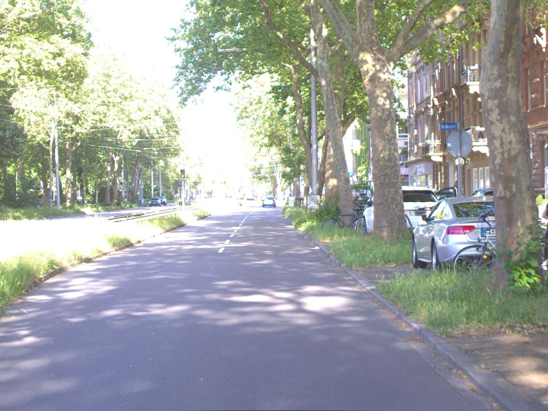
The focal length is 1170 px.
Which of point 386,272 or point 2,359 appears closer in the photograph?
point 2,359

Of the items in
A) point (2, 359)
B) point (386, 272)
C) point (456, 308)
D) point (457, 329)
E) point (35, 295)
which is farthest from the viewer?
point (386, 272)

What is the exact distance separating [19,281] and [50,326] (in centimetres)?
361

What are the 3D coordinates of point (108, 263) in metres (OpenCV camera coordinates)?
(-3.58, 1.24, 25.34)

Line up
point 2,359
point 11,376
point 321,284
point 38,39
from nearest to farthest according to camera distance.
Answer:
point 11,376, point 2,359, point 321,284, point 38,39

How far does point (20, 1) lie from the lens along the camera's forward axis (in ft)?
218

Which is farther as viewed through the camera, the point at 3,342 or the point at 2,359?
the point at 3,342

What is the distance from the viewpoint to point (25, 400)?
863cm

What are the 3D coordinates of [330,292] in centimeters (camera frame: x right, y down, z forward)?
(88, 134, 1816)

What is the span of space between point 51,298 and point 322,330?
5566mm

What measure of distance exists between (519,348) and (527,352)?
0.32 metres

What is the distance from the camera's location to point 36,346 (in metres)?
11.8

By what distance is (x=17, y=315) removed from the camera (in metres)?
14.4

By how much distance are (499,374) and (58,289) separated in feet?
35.1

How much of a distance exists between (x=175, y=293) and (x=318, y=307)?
3060mm

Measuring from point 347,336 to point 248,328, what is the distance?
1357mm

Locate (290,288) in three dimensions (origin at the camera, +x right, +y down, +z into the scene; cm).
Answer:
(26, 133, 1897)

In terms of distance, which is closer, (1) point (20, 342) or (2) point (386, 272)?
(1) point (20, 342)

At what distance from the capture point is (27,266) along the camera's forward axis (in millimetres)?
18540

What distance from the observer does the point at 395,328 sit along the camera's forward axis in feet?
43.1

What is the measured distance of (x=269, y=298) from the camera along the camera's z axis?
1724cm

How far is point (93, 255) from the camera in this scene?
2654 cm

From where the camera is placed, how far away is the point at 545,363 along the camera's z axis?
9753 mm
